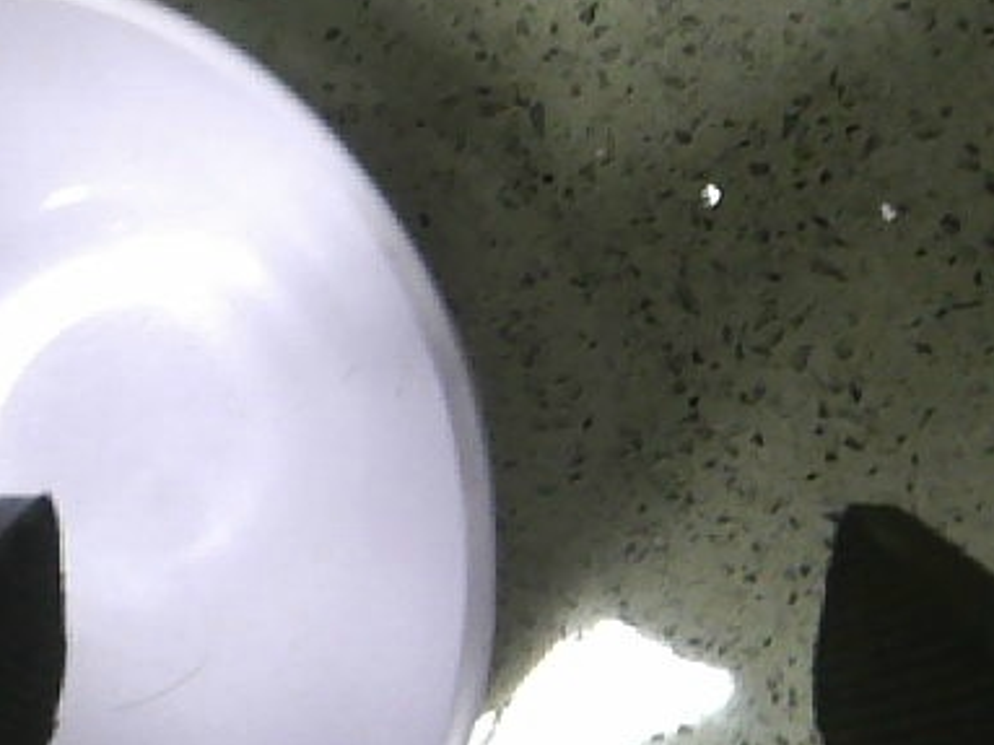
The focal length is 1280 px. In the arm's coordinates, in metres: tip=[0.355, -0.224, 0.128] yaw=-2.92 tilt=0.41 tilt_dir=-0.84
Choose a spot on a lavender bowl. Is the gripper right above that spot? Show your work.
Lavender bowl: at (14, 447)
Going straight down, the gripper lands at: (500, 526)
Error right in the image ≈ -0.083 m
Error up in the image ≈ 0.000 m
Image right, in the arm's axes = (cos(yaw), sin(yaw)) = (cos(-2.92), sin(-2.92)) = (-0.976, -0.220)
Image up, in the arm's axes = (-sin(yaw), cos(yaw)) = (0.220, -0.976)
Move = error right × image right + error up × image up = -0.083 × (-0.976, -0.220) + 0.000 × (0.220, -0.976) = (0.081, 0.018) m
Goal = tip + move = (0.355, -0.224) + (0.081, 0.018) = (0.436, -0.206) m
Distance to move = √(0.081² + 0.018²) = 0.083 m
Lined up (within 0.02 m)? 0.083 ≥ 0.02, so no
